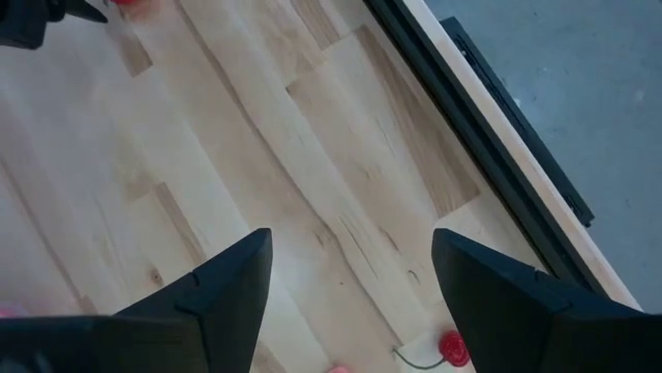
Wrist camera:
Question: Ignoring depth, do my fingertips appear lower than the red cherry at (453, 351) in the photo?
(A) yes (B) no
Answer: (B)

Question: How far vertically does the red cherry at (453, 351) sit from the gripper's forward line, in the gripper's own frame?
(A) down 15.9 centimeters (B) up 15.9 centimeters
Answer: (A)

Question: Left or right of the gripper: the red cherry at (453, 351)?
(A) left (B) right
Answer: (B)

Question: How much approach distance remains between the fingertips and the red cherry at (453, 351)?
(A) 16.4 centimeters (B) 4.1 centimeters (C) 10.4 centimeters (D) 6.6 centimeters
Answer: (C)

